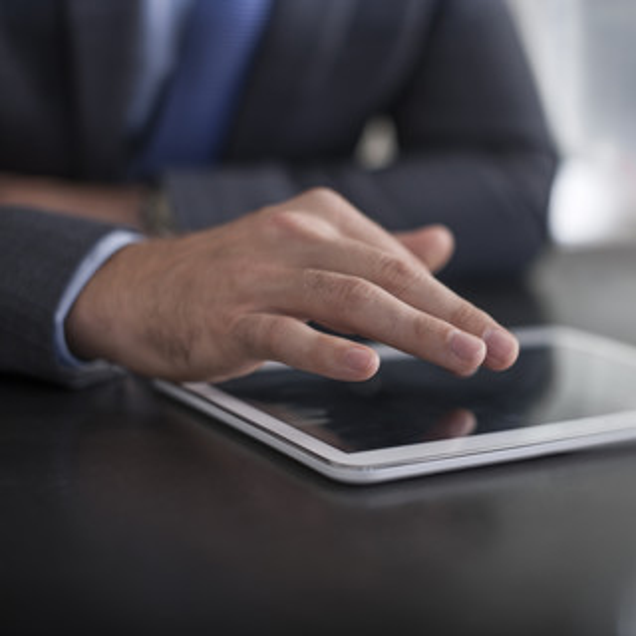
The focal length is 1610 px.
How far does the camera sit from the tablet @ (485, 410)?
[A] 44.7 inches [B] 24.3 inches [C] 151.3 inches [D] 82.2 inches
B
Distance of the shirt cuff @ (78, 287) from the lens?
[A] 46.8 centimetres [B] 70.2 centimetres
B
